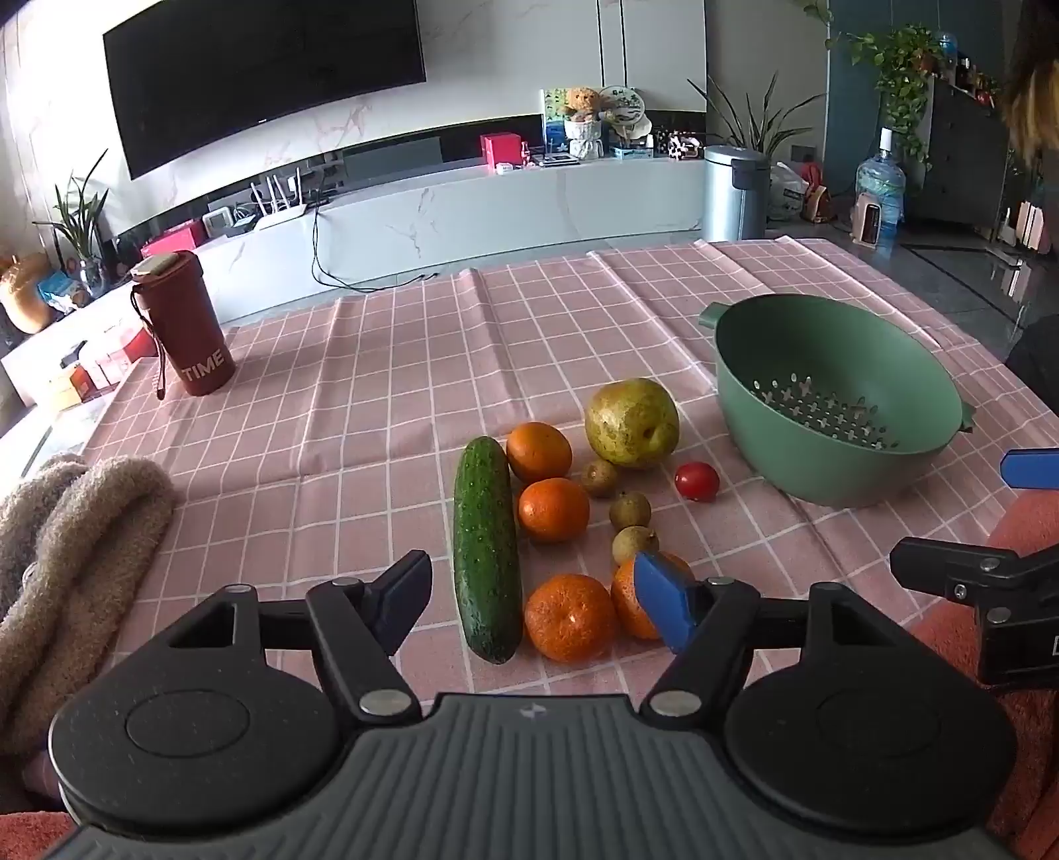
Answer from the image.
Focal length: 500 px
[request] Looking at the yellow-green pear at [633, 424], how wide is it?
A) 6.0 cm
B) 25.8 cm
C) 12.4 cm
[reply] A) 6.0 cm
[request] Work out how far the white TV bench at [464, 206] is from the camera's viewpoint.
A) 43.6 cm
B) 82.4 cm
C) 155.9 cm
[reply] C) 155.9 cm
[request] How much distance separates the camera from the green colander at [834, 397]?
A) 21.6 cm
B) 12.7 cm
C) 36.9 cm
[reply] C) 36.9 cm
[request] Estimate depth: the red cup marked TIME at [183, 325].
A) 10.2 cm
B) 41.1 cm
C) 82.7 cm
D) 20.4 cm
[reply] B) 41.1 cm
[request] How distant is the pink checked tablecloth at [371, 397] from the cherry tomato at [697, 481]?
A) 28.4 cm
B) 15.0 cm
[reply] A) 28.4 cm
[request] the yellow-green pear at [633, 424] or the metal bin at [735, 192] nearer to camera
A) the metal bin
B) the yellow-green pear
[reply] B) the yellow-green pear
